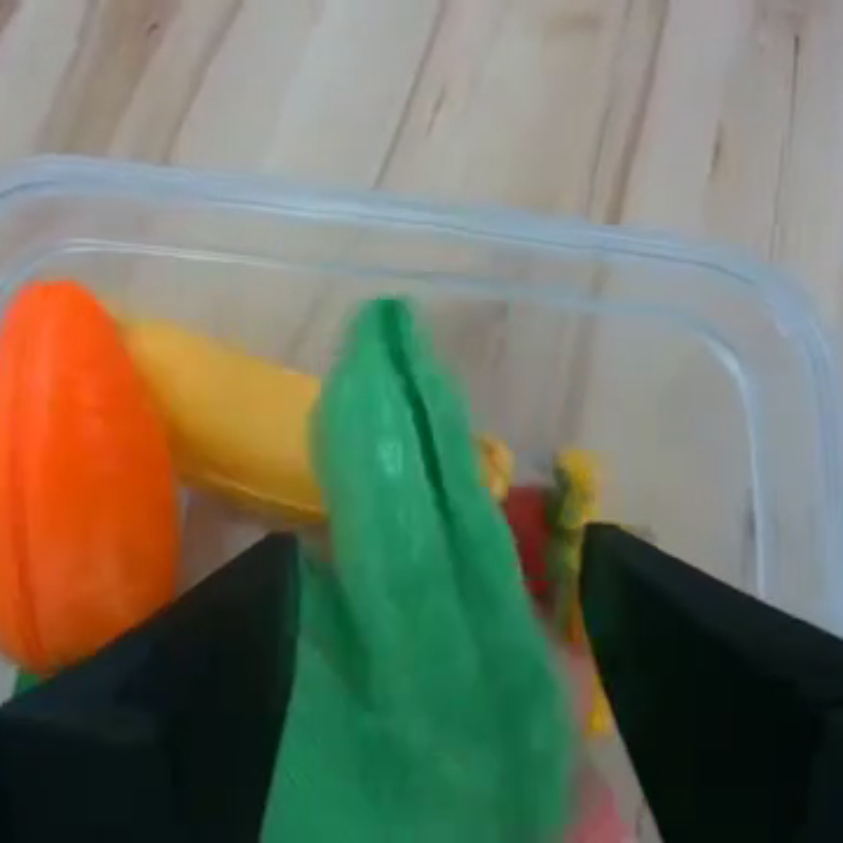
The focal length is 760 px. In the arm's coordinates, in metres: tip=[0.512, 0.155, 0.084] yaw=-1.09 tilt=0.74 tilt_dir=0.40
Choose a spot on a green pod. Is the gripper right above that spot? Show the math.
Green pod: at (415, 539)
Going straight down, the gripper lands at: (427, 574)
Error right in the image ≈ -0.002 m
Error up in the image ≈ 0.005 m
Image right, in the arm's axes = (cos(yaw), sin(yaw)) = (cos(-1.09), sin(-1.09)) = (0.462, -0.887)
Image up, in the arm's axes = (-sin(yaw), cos(yaw)) = (0.887, 0.462)
Move = error right × image right + error up × image up = -0.002 × (0.462, -0.887) + 0.005 × (0.887, 0.462) = (0.004, 0.004) m
Goal = tip + move = (0.512, 0.155) + (0.004, 0.004) = (0.516, 0.159) m
Length of the move = √(0.004² + 0.004²) = 0.006 m
Lined up (within 0.02 m)? 0.006 < 0.02, so yes
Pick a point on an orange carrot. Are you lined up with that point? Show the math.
Orange carrot: at (66, 478)
Going straight down, the gripper lands at: (427, 574)
Error right in the image ≈ -0.060 m
Error up in the image ≈ 0.018 m
Image right, in the arm's axes = (cos(yaw), sin(yaw)) = (cos(-1.09), sin(-1.09)) = (0.462, -0.887)
Image up, in the arm's axes = (-sin(yaw), cos(yaw)) = (0.887, 0.462)
Move = error right × image right + error up × image up = -0.060 × (0.462, -0.887) + 0.018 × (0.887, 0.462) = (-0.012, 0.062) m
Goal = tip + move = (0.512, 0.155) + (-0.012, 0.062) = (0.500, 0.217) m
Length of the move = √((-0.012)² + 0.062²) = 0.063 m
Lined up (within 0.02 m)? 0.063 ≥ 0.02, so no
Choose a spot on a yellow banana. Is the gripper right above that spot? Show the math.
Yellow banana: at (223, 422)
Going straight down, the gripper lands at: (427, 574)
Error right in the image ≈ -0.037 m
Error up in the image ≈ 0.037 m
Image right, in the arm's axes = (cos(yaw), sin(yaw)) = (cos(-1.09), sin(-1.09)) = (0.462, -0.887)
Image up, in the arm's axes = (-sin(yaw), cos(yaw)) = (0.887, 0.462)
Move = error right × image right + error up × image up = -0.037 × (0.462, -0.887) + 0.037 × (0.887, 0.462) = (0.016, 0.050) m
Goal = tip + move = (0.512, 0.155) + (0.016, 0.050) = (0.528, 0.205) m
Length of the move = √(0.016² + 0.050²) = 0.052 m
Lined up (within 0.02 m)? 0.052 ≥ 0.02, so no
